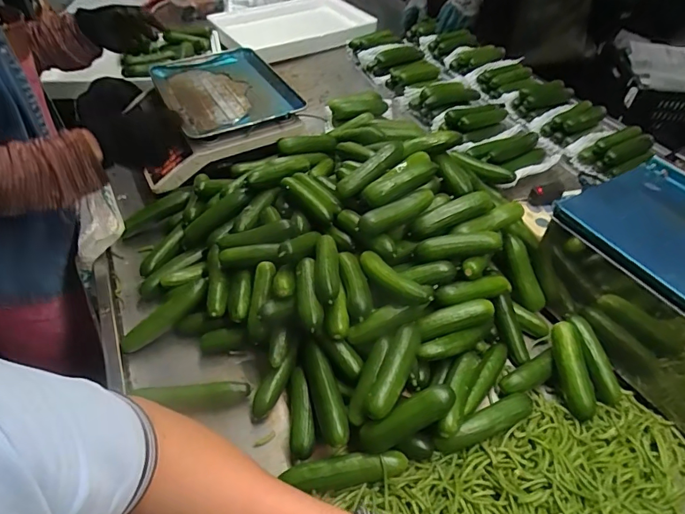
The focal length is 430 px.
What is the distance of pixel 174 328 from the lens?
596 millimetres

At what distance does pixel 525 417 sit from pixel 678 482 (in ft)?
0.549

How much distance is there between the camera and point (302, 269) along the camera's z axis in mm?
545

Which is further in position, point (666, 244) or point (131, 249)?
point (131, 249)

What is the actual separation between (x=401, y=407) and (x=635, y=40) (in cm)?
150.5

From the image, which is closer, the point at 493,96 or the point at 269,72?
the point at 269,72

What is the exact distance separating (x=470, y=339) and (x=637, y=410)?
0.213m

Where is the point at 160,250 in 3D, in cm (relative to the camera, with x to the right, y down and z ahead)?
(-28.9, -1.0, 68.2)

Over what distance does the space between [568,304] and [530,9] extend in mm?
1112

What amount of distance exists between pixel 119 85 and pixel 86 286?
1.738 feet

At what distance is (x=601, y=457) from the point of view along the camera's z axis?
465 millimetres

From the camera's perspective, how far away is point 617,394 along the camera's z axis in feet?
1.696

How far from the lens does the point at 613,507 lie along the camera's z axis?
440 mm

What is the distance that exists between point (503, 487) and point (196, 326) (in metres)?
0.423

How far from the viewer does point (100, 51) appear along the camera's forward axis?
0.830m

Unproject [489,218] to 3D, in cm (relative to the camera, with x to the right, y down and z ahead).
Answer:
(19.7, -5.1, 57.5)

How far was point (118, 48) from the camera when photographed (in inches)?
33.45

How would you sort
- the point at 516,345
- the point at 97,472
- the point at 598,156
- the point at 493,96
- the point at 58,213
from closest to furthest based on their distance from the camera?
1. the point at 97,472
2. the point at 516,345
3. the point at 58,213
4. the point at 598,156
5. the point at 493,96

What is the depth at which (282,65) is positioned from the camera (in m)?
1.136

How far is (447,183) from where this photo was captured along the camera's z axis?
618 millimetres

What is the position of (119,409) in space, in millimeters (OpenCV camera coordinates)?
(-156, 106, 300)

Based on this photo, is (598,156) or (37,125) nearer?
(37,125)

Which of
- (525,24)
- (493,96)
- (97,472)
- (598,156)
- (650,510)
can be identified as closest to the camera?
(97,472)
